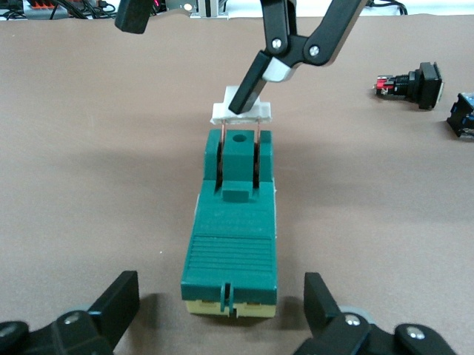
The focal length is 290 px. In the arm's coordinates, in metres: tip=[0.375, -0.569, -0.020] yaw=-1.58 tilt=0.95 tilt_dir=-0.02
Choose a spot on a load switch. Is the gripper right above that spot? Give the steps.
Load switch: pixel (232, 230)
Spot straight below the gripper: (221, 289)
Error right in the image ≈ 0.008 m
Error up in the image ≈ 0.009 m
Image right, in the arm's axes = (cos(yaw), sin(yaw)) = (cos(-1.58), sin(-1.58)) = (-0.009, -1.000)
Image up, in the arm's axes = (-sin(yaw), cos(yaw)) = (1.000, -0.009)
Move = error right × image right + error up × image up = 0.008 × (-0.009, -1.000) + 0.009 × (1.000, -0.009) = (0.009, -0.008) m
New position = tip + move = (0.375, -0.569) + (0.009, -0.008) = (0.384, -0.577) m
Distance to move = √(0.009² + (-0.008)²) = 0.012 m
Lined up (within 0.02 m)? 0.012 < 0.02, so yes
